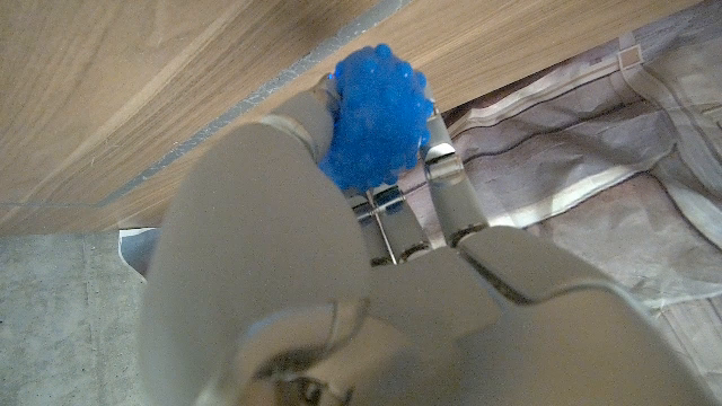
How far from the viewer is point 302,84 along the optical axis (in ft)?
0.914

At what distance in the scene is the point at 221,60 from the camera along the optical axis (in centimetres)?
22.1

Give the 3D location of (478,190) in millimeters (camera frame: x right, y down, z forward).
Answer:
(196, -27, 401)

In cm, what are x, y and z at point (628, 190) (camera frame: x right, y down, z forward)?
(36.0, -2.3, 33.3)

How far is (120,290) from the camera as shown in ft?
2.156

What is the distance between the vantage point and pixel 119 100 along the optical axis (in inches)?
9.35

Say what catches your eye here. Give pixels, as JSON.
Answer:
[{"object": "blue knobbly stress ball", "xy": [375, 115]}]

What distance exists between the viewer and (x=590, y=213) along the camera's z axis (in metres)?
0.357

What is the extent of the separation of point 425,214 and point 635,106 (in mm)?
307

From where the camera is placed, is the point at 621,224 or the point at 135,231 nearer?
the point at 621,224

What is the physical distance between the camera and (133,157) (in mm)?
338

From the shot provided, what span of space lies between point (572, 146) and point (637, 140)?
2.60 inches

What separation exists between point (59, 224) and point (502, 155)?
868 millimetres

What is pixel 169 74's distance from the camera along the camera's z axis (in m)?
0.223

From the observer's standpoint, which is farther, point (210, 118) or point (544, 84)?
point (544, 84)

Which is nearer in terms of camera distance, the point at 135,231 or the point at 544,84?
the point at 544,84

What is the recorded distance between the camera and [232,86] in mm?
256

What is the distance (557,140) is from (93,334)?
102.1 cm
